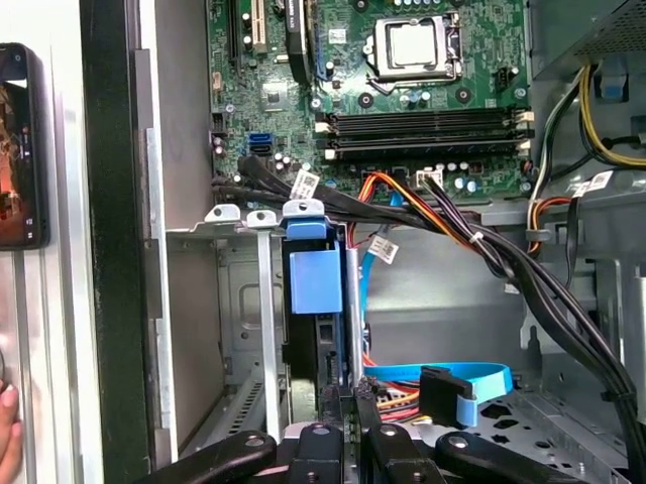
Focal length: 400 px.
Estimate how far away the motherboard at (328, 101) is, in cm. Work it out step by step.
Actual size ≈ 24.3 cm
Opposite edges: (211, 101), (528, 101)
Size in pixels = 528 - 211 = 317 px
Distance = focal length · actual size / size in pixels = 400 · 24.3 / 317 = 30.7 cm
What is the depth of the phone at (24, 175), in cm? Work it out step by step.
Actual size ≈ 16.2 cm
Opposite edges: (24, 46), (24, 248)
Size in pixels = 248 - 46 = 202 px
Distance = focal length · actual size / size in pixels = 400 · 16.2 / 202 = 32.1 cm
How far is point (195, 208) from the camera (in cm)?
25.9
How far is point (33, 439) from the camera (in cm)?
33.3
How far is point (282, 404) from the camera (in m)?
0.17
